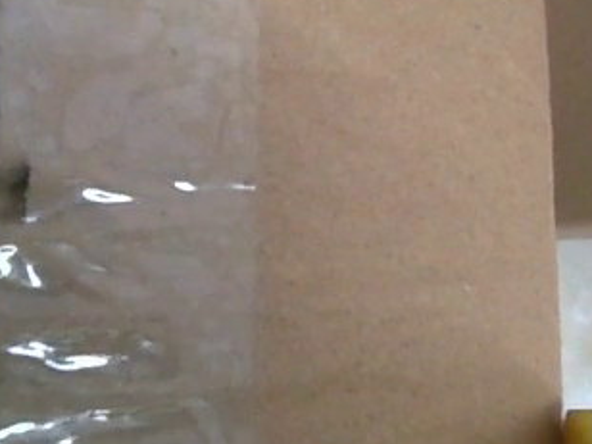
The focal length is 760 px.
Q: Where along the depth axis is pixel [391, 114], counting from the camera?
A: 7.9 cm
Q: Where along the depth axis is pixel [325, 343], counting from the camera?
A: 7.5 cm
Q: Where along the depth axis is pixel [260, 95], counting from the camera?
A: 7.2 cm
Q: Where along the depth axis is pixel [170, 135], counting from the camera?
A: 6.8 cm
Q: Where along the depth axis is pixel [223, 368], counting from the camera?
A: 7.0 cm
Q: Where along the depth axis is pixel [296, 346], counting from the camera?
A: 7.3 cm
